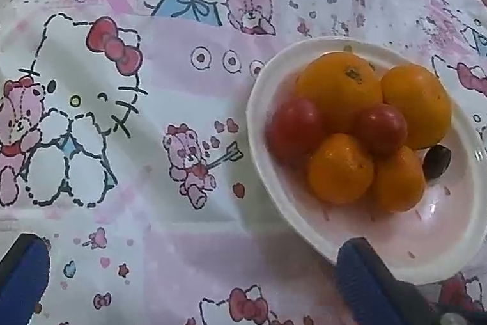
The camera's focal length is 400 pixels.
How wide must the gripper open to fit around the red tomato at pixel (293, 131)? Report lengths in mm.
40 mm.
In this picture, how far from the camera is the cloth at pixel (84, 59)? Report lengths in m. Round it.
0.25 m.
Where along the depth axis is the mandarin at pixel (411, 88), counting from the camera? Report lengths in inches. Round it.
9 in.
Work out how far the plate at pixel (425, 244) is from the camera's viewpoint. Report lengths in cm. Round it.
22 cm.
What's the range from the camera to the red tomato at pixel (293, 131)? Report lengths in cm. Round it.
23 cm.
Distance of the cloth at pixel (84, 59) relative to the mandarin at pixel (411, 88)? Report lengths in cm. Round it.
22 cm.
